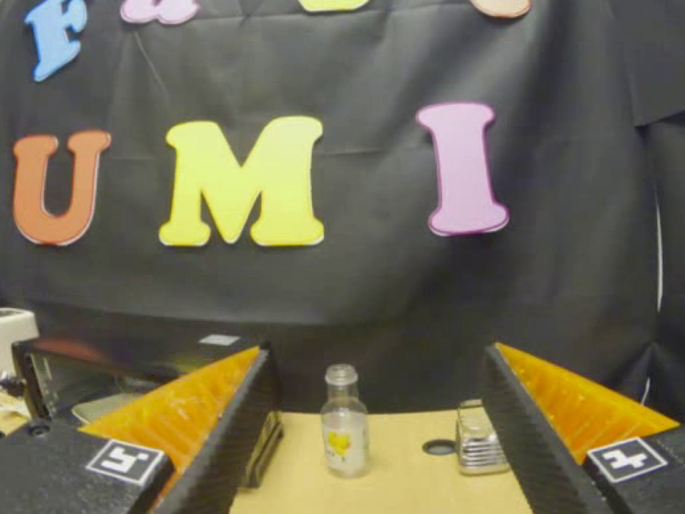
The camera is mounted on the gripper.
camera to the surface at (607, 132) longer than camera to the surface at (493, 497)? Write 1 for yes and 0 for no. 1
What is the direct line distance between the surface at (607, 132) and the surface at (493, 497) (centimetres)? roughly 82.7cm
I'd like to know which is nearer the camera: the surface at (538, 226) or the surface at (539, 424). the surface at (539, 424)
Can you tell how far the surface at (33, 308) is from the camera (centimetres)? roughly 81.3cm
Looking at this photo, what's the depth of the surface at (570, 315) (centimetres)? roughly 79.0cm
I want to know how far the surface at (523, 448) is from the surface at (33, 308). (Unit: centimetres) roughly 106.3cm
what is distance of the surface at (523, 448) to the camera
(Unit: centimetres) roughly 10.2cm
What distance is there between the surface at (570, 315) and the surface at (538, 226) (centimetres)? roughly 22.5cm
